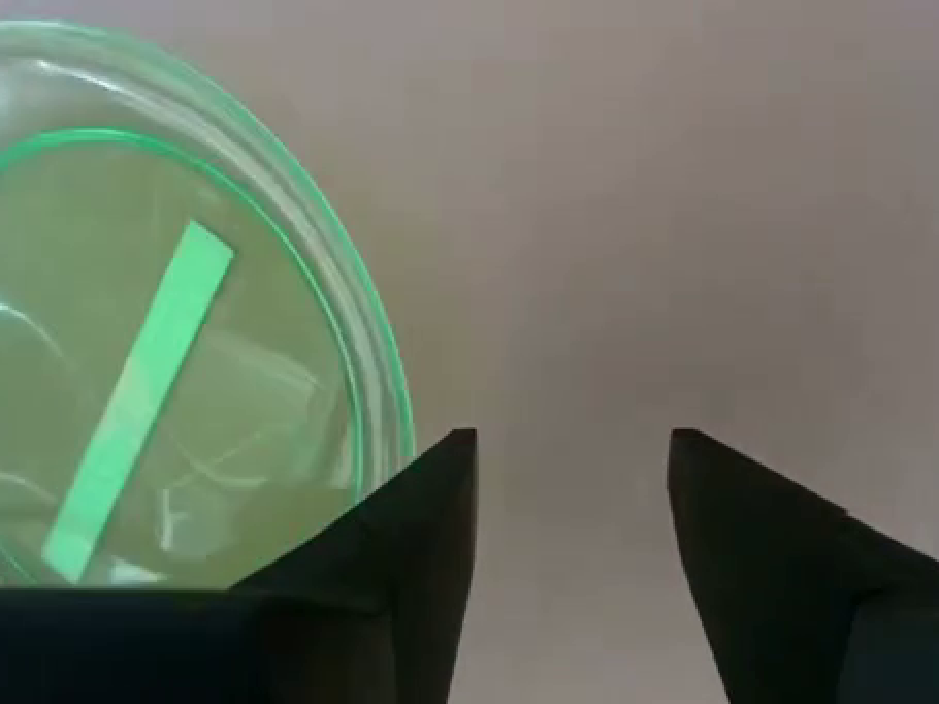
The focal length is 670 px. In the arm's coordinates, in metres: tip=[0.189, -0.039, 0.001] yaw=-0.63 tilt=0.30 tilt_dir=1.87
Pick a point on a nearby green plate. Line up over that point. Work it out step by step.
Nearby green plate: at (131, 333)
Spot straight below the gripper: (580, 437)
Offset right in the picture ≈ -0.096 m
Offset up in the picture ≈ 0.016 m
Picture right, in the arm's axes = (cos(yaw), sin(yaw)) = (cos(-0.63), sin(-0.63)) = (0.808, -0.589)
Picture up, in the arm's axes = (-sin(yaw), cos(yaw)) = (0.589, 0.808)
Move = offset right × picture right + offset up × picture up = -0.096 × (0.808, -0.589) + 0.016 × (0.589, 0.808) = (-0.068, 0.069) m
Target = tip + move = (0.189, -0.039) + (-0.068, 0.069) = (0.121, 0.030) m
Length of the move = √((-0.068)² + 0.069²) = 0.097 m
Lined up already (within 0.02 m)? 0.097 ≥ 0.02, so no
